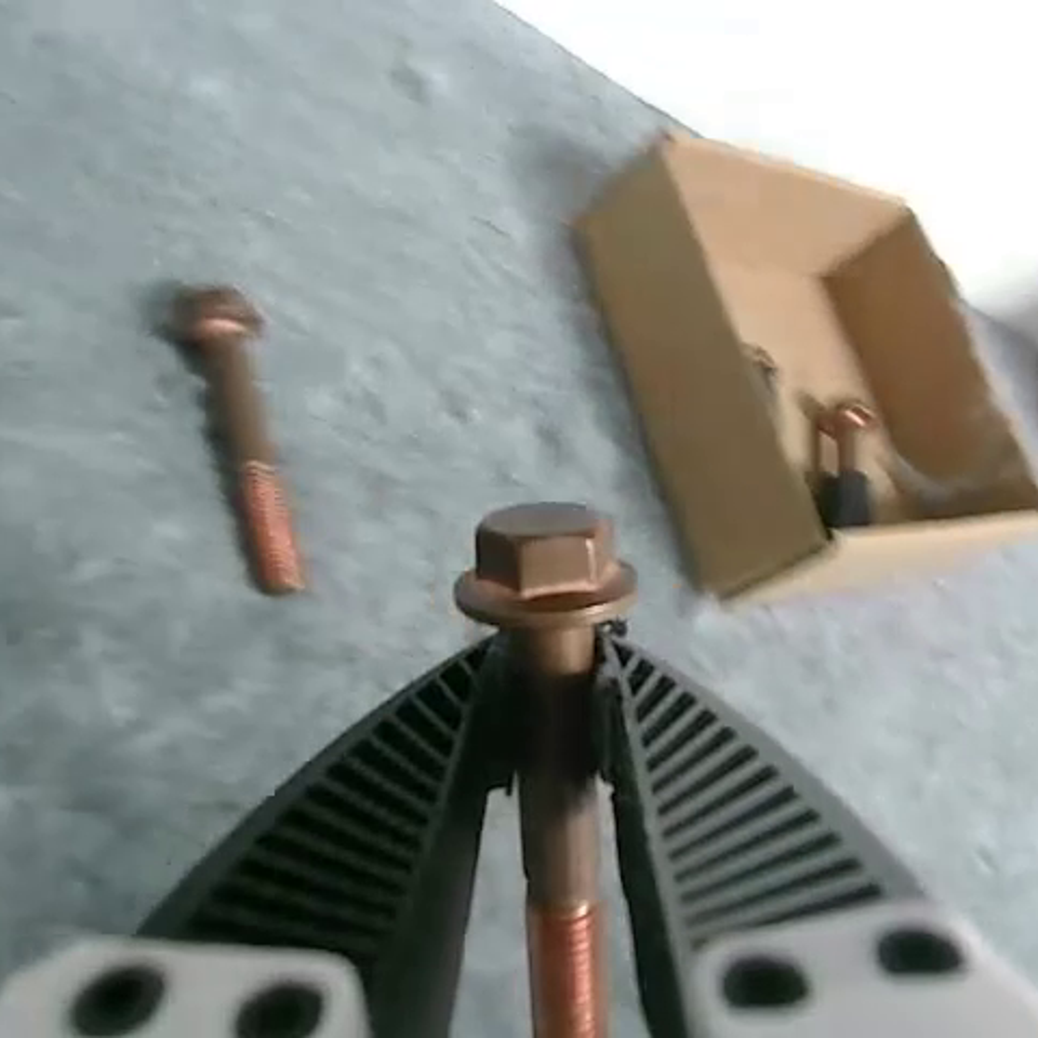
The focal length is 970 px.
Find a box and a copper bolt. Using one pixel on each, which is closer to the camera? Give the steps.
Box: at (727, 228), depth ~ 38.7 cm
Copper bolt: at (219, 318), depth ~ 23.6 cm
Depths: 23.6 < 38.7
Answer: copper bolt
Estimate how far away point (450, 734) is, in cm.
10.8
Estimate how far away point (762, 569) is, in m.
0.292
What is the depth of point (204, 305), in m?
0.235
